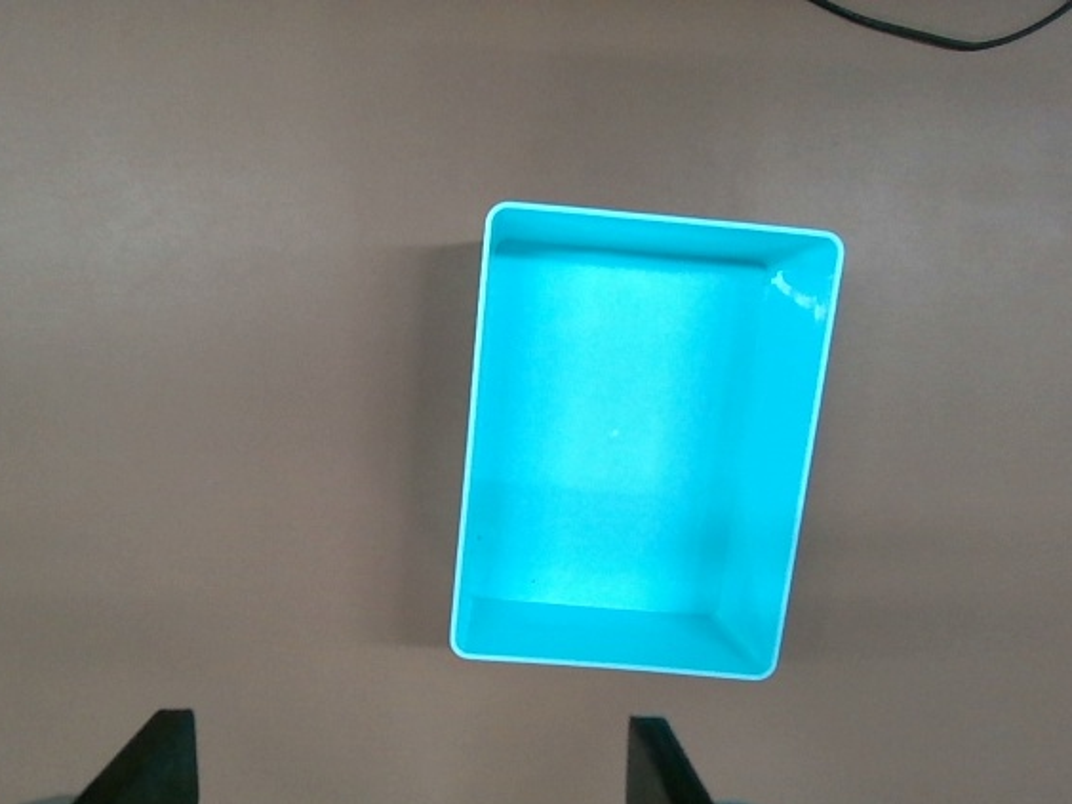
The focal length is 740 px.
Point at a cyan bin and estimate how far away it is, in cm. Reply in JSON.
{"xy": [640, 442], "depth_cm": 61.3}
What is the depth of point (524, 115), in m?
0.570
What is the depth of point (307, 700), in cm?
65.2
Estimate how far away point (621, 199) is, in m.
0.580
